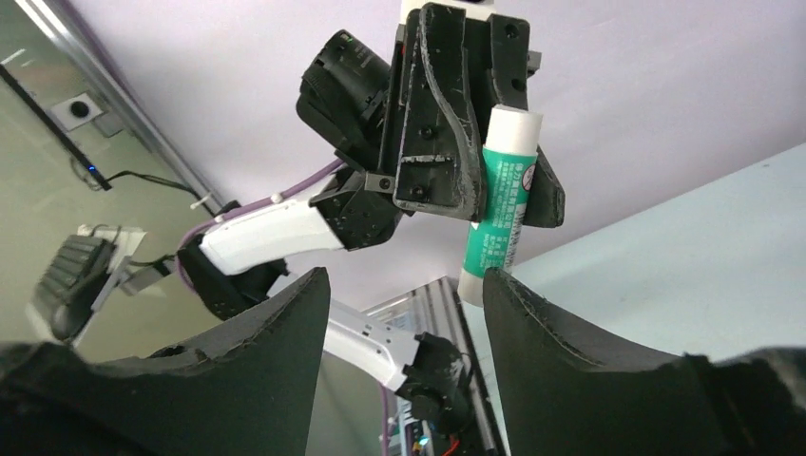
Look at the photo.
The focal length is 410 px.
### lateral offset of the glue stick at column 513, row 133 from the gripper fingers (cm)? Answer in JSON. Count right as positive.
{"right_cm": 3.5}

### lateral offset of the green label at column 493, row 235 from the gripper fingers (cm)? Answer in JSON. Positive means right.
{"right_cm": 3.0}

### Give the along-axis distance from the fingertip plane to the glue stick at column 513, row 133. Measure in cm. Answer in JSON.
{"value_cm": 2.6}

